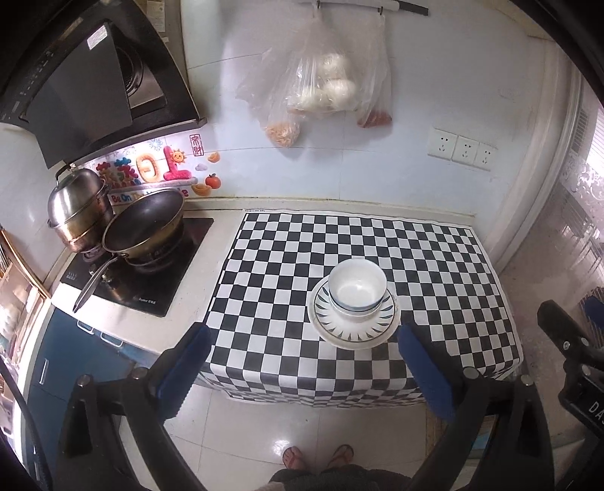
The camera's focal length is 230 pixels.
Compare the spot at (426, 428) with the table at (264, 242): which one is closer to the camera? The table at (264, 242)
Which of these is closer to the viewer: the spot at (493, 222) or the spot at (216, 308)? The spot at (216, 308)
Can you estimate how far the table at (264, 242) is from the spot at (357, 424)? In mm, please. About 1026 millimeters
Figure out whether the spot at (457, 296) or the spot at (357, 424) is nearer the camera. The spot at (457, 296)
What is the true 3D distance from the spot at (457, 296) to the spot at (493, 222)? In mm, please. About 371 millimeters
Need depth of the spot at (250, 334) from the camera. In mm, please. About 507 millimeters
